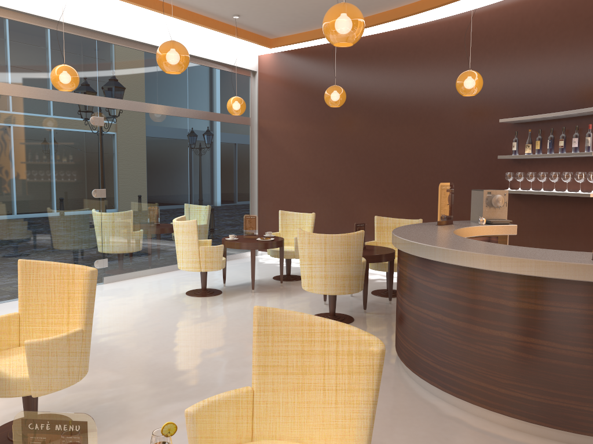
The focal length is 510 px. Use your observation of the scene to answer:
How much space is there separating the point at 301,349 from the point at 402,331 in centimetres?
215

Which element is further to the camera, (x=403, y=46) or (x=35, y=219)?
(x=403, y=46)

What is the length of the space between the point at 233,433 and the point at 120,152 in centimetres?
607

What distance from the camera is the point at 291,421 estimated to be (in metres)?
2.17

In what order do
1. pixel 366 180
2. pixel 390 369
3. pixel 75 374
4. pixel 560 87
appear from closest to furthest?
pixel 75 374 → pixel 390 369 → pixel 560 87 → pixel 366 180

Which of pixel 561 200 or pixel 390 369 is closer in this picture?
pixel 390 369

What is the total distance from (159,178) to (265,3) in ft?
10.0

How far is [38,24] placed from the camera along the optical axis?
6.37 m

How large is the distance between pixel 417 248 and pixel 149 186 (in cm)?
527

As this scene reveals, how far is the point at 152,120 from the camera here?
25.7 feet

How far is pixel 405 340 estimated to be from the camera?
13.3 feet

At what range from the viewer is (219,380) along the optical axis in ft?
13.0

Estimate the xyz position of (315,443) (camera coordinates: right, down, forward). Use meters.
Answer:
(0.08, 0.92, 2.12)

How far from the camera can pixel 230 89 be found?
9194 mm

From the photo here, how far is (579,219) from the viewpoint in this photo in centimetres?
565

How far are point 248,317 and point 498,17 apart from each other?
4899mm

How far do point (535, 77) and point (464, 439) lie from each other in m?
4.68

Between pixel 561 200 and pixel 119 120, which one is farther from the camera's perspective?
pixel 119 120

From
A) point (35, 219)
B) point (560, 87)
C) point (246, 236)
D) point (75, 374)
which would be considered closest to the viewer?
point (75, 374)

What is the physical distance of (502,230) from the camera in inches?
200

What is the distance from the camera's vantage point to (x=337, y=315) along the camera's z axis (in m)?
5.73

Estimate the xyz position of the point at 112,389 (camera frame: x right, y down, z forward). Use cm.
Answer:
(-136, 123, 377)

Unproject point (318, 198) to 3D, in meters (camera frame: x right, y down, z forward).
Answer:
(0.39, -0.41, 9.01)
